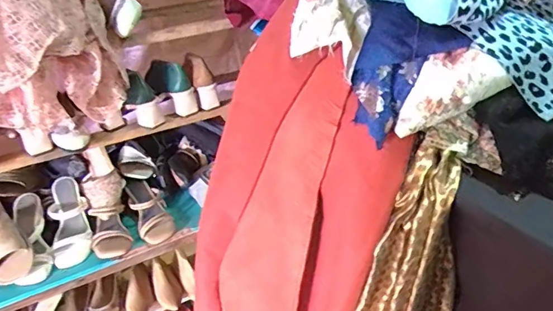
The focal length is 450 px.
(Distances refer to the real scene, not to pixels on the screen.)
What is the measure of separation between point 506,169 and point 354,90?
0.983 feet

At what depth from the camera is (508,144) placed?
2.551ft

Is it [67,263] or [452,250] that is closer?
[452,250]

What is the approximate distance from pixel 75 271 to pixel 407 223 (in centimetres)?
71.7

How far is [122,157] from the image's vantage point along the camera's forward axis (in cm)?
115.9

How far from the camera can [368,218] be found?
0.87m

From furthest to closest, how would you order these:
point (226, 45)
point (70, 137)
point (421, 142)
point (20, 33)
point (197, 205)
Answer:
point (226, 45), point (197, 205), point (70, 137), point (421, 142), point (20, 33)

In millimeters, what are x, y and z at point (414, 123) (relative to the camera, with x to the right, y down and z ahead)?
(242, -56, 782)

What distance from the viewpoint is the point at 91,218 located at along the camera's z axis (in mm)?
1045

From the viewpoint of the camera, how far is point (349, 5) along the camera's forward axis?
0.80 metres

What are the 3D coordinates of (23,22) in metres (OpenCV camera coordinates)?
(-0.402, -0.211, 0.709)

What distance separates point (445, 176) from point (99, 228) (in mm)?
772

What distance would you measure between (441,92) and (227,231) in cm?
55.7

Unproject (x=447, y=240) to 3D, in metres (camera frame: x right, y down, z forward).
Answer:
(0.332, 0.166, 0.869)

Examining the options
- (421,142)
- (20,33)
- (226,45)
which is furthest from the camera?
(226,45)

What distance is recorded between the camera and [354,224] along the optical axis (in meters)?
0.88

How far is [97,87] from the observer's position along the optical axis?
85.5cm

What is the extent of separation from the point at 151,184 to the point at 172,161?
0.11 metres

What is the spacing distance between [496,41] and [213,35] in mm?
875

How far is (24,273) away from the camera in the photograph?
3.119 feet

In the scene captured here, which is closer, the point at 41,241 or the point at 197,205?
the point at 41,241

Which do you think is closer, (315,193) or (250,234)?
(315,193)

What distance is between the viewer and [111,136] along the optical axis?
1.02 m
